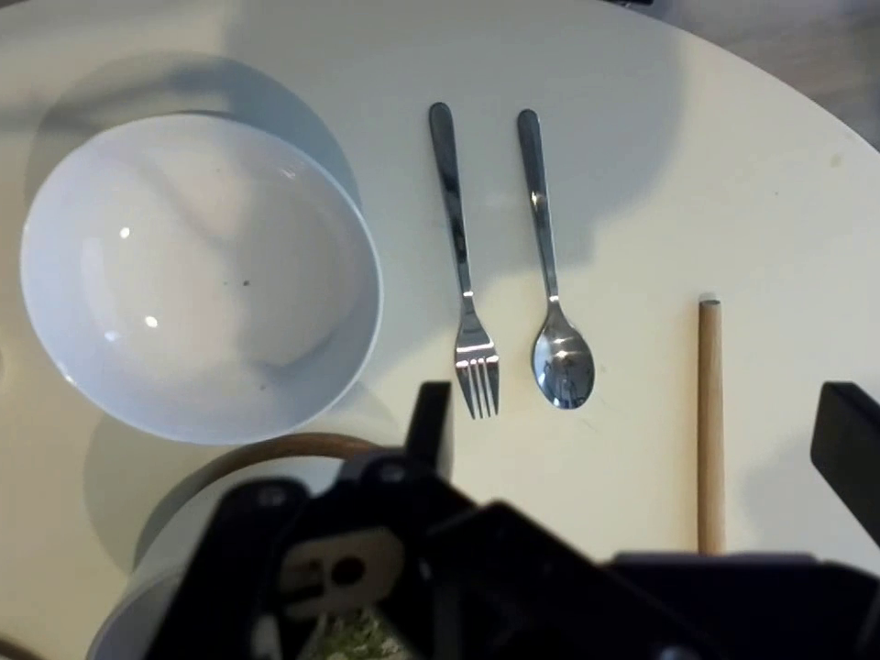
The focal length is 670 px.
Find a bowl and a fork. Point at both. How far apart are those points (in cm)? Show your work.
Bowl: at (201, 278), depth ≈ 39.3 cm
Fork: at (478, 360), depth ≈ 43.6 cm
Gap in the image plane ≈ 16.7 cm
Depth gap = 43.6 - 39.3 = 4.3 cm
Straight-line distance = sqrt(gap in the image plane^2 + depth gap^2) = sqrt(16.7^2 + 4.3^2) = 17.2 cm
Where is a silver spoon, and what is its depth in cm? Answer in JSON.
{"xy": [563, 358], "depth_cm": 44.6}
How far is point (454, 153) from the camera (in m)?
0.395
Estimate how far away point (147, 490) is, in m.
0.441
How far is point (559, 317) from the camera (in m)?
0.439
